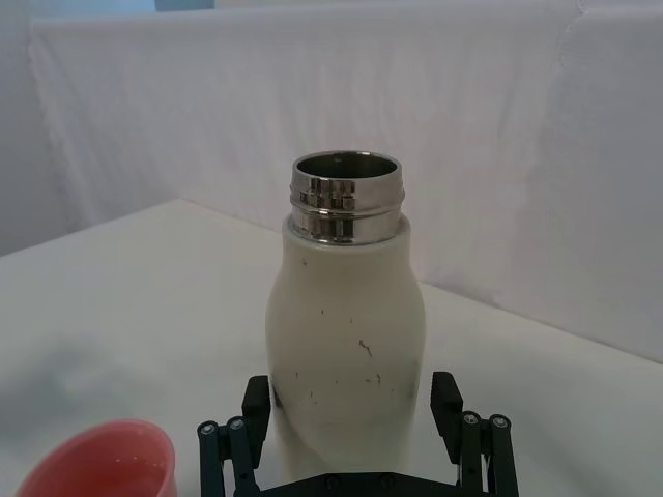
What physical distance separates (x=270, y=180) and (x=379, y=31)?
0.262 m

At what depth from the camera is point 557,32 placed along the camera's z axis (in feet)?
1.099

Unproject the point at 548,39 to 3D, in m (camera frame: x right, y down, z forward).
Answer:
(0.180, -0.182, 0.340)

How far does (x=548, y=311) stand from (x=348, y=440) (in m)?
0.343

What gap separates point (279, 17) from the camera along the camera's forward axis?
487mm

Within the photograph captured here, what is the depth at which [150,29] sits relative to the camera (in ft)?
2.030

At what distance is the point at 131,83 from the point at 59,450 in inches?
26.24

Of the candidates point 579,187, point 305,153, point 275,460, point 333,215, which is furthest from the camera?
point 305,153

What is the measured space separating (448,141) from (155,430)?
36.8 cm

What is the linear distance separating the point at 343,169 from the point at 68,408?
33.4cm

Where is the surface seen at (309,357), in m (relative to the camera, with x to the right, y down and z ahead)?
(-0.010, 0.040, 0.159)

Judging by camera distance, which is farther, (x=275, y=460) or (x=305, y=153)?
(x=305, y=153)

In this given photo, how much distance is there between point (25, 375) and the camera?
0.383m

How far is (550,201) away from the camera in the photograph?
389 mm

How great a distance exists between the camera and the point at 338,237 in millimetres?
147

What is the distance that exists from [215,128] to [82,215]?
585mm

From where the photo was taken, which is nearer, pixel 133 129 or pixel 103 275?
pixel 103 275

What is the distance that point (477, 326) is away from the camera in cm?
44.8

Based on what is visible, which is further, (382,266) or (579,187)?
(579,187)

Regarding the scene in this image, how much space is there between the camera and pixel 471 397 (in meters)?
0.356

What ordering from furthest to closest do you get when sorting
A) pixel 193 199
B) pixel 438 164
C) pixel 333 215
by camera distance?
pixel 193 199 > pixel 438 164 > pixel 333 215

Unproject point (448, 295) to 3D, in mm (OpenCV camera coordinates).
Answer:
(141, 50, 505)

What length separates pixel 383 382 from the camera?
162 mm
